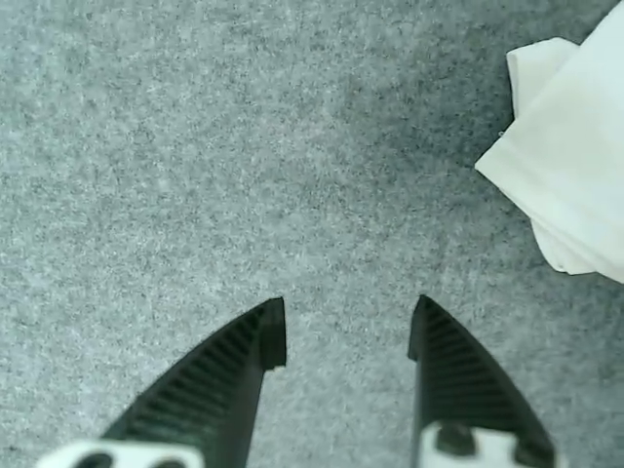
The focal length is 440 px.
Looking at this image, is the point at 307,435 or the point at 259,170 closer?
the point at 259,170

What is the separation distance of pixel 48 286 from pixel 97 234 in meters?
0.04

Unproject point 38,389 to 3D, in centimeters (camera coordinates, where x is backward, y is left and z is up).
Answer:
(-25.1, 15.4, -8.8)

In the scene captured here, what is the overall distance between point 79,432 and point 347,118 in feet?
0.75

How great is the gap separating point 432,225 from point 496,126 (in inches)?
2.04

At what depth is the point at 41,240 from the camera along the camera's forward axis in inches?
9.17

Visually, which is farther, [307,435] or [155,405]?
[307,435]

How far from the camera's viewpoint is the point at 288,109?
0.672 feet

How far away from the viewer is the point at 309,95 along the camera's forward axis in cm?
20.3

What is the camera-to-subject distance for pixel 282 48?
0.657 feet

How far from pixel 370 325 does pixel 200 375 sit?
13.6 centimetres

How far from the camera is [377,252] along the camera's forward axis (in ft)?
0.70

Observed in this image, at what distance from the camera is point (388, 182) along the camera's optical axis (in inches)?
8.10

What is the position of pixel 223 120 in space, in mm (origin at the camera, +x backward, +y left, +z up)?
(-209, 41, 55)

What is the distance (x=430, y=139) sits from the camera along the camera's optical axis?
20.0 cm

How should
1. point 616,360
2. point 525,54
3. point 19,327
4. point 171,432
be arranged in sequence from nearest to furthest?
point 171,432
point 525,54
point 616,360
point 19,327

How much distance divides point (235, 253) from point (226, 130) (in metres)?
0.06

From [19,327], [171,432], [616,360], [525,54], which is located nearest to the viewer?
[171,432]

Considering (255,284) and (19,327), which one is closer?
(255,284)

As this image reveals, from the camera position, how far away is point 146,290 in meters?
0.23

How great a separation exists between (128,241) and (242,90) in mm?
97

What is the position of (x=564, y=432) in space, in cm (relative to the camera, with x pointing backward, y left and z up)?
(-21.8, -12.6, -9.8)

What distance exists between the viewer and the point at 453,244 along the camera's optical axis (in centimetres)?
20.8
